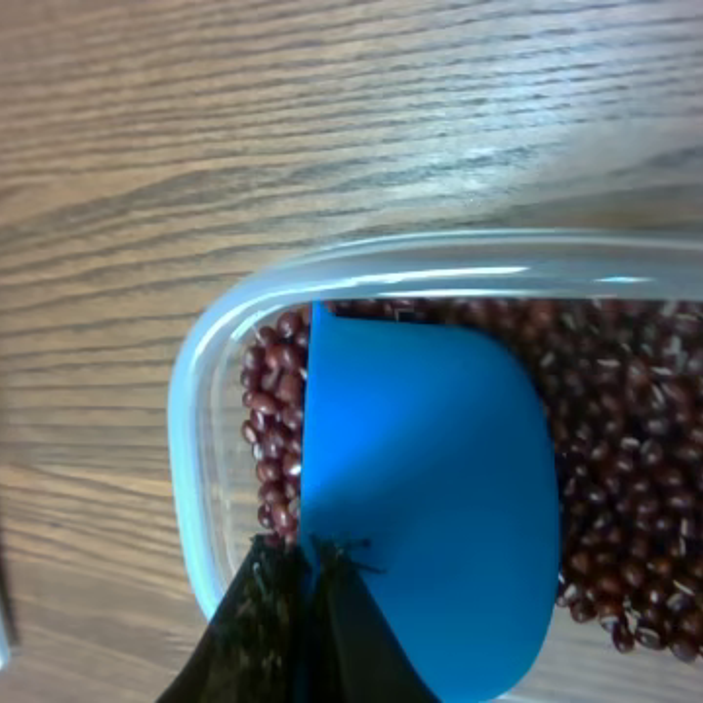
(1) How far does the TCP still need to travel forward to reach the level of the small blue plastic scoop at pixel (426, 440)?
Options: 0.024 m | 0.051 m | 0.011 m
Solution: 0.024 m
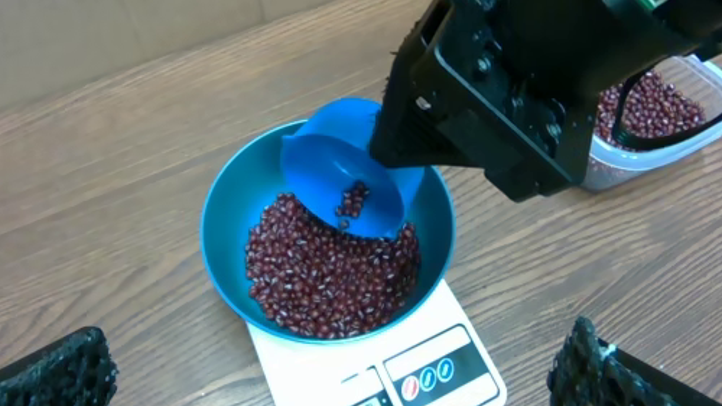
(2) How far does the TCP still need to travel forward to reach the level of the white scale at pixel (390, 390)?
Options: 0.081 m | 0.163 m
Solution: 0.163 m
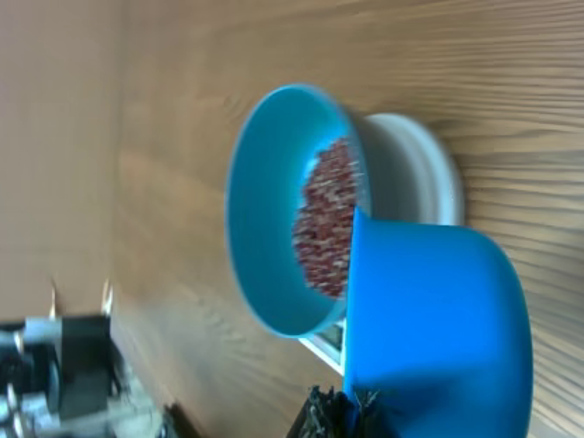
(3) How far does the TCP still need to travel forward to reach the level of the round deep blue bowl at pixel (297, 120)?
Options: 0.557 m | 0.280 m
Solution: 0.280 m
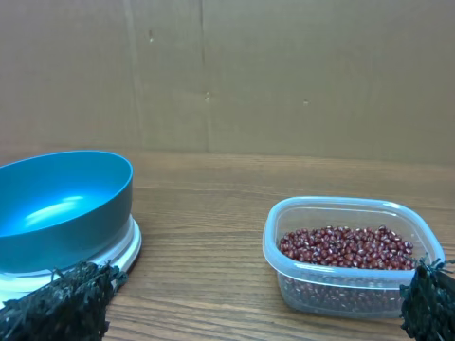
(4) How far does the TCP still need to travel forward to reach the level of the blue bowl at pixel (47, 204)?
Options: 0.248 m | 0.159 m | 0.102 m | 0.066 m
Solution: 0.248 m
